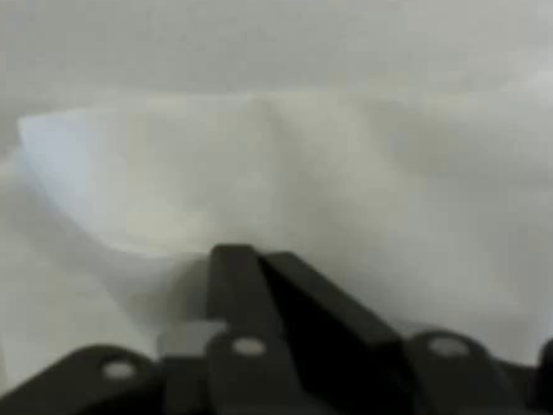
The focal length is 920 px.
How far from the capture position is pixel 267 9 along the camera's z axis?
160 millimetres

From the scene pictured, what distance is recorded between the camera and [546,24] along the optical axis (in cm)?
16.0

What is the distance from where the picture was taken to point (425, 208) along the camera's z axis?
6.67 inches

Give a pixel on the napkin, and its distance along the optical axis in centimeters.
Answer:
(413, 191), 16.8 centimeters

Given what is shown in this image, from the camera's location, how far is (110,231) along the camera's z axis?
0.172 meters

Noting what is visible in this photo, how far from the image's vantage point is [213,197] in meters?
0.171

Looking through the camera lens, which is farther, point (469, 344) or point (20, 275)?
point (20, 275)

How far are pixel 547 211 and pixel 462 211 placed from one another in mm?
13

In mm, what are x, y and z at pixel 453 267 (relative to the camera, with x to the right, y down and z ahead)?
(30, 11, 172)

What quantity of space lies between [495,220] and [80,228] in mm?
74

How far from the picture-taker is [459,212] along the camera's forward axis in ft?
0.556

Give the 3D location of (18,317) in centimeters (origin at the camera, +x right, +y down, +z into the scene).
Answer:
(-5.2, 2.3, 18.1)

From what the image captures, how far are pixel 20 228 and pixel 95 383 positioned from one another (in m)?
0.068

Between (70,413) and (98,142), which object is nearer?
(70,413)

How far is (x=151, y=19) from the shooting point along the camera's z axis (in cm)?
16.1

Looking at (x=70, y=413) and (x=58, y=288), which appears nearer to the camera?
(x=70, y=413)

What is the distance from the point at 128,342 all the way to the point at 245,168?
0.141ft

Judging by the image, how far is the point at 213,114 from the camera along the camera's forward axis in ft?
0.542
